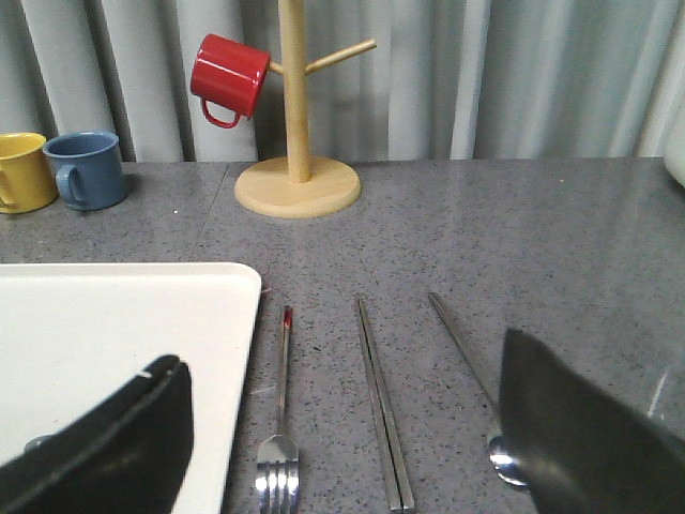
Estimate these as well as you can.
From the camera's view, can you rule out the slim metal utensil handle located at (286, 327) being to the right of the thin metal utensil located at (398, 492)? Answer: yes
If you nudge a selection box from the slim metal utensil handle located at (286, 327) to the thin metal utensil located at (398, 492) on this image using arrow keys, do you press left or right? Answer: right
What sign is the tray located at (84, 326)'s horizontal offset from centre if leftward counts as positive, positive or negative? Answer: positive
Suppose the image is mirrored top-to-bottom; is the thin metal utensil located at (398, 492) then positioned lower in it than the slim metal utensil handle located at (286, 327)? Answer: no
